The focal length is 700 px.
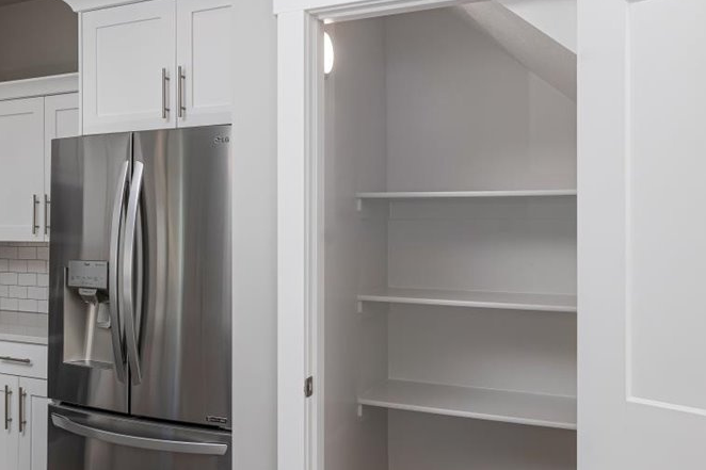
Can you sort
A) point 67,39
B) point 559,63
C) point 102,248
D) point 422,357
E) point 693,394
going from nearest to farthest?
point 693,394
point 559,63
point 102,248
point 422,357
point 67,39

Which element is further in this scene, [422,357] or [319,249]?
[422,357]

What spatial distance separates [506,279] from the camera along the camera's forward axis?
2.99 m

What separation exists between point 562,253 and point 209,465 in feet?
5.32

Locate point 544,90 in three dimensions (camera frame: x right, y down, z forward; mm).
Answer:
(765, -581, 2937)

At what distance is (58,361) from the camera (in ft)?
8.66

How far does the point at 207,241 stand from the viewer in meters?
2.32

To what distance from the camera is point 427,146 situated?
3.15 m

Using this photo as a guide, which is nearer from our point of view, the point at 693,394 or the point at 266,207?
the point at 693,394

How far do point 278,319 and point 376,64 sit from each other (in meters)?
1.44

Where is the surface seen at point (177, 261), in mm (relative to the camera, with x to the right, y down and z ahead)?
(-608, 93, 2359)

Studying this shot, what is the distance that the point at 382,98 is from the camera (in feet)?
10.3

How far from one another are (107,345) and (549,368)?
1.78m

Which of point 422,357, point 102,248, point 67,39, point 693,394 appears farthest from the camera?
point 67,39

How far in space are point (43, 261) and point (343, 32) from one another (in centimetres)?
222

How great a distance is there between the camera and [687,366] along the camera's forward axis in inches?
58.9

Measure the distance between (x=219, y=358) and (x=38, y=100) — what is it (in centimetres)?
194

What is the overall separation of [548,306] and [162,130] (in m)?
1.50

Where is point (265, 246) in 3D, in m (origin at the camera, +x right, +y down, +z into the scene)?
(-0.27, 0.04, 2.13)

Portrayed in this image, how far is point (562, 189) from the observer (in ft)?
9.14

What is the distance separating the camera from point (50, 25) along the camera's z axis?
153 inches

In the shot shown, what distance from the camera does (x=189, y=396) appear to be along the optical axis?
2.36 m

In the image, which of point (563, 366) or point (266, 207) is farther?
point (563, 366)
